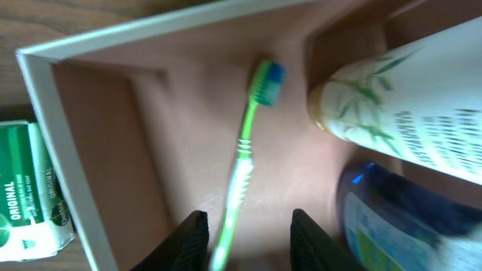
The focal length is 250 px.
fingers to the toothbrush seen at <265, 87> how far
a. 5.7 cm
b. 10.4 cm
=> b
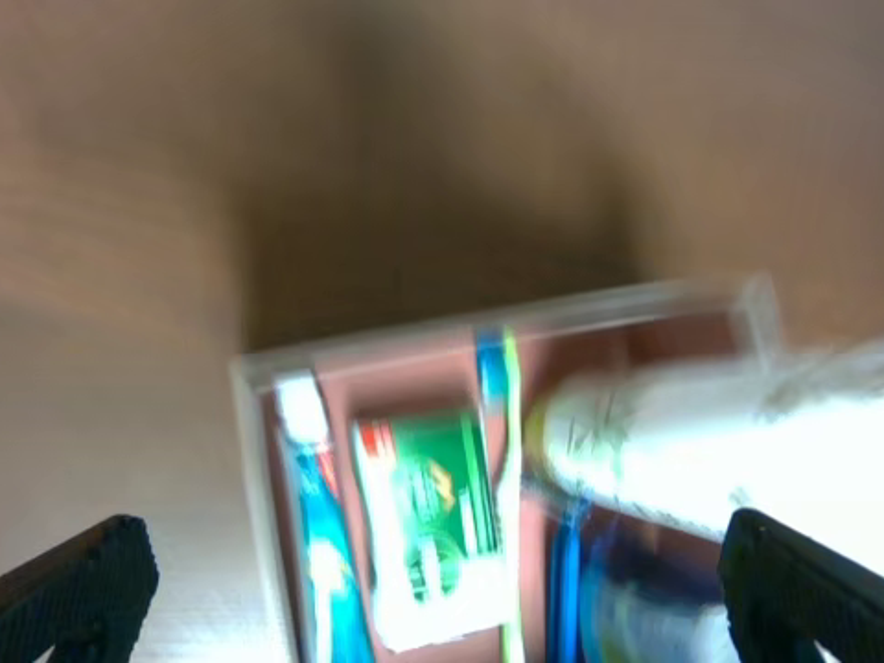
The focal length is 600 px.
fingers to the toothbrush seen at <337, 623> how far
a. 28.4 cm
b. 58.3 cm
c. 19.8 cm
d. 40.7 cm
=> c
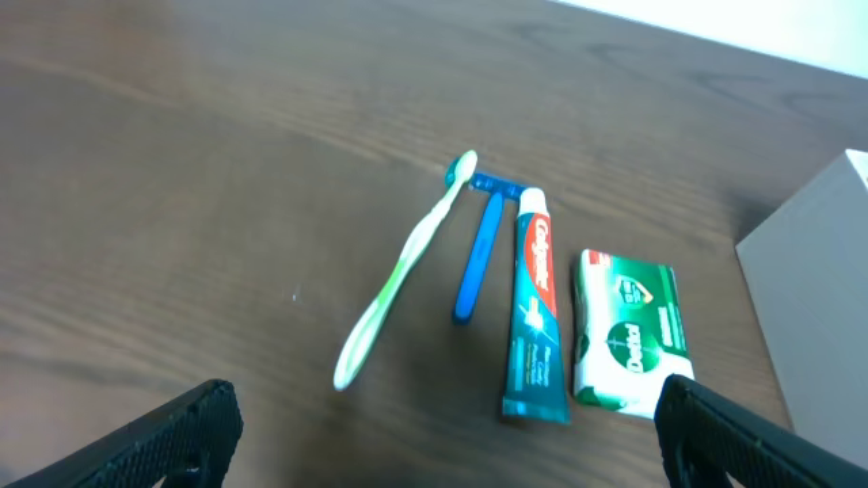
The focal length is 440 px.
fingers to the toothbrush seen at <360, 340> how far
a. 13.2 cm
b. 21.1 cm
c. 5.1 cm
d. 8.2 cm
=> a
